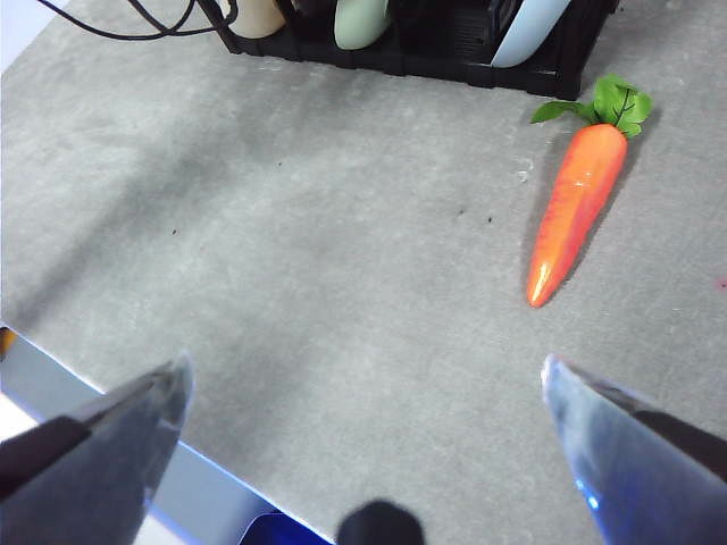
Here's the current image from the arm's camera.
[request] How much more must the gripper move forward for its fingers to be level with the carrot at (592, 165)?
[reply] 24.4cm
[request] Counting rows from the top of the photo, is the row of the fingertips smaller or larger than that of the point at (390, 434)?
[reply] smaller
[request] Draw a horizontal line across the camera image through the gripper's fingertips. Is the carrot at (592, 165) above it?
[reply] yes
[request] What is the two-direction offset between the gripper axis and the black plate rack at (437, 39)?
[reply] right: 6.4cm, then up: 10.2cm
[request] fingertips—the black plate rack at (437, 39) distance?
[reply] 44.7cm
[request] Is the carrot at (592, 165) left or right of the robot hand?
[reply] right
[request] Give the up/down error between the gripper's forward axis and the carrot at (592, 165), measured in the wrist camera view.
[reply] up: 1.2cm
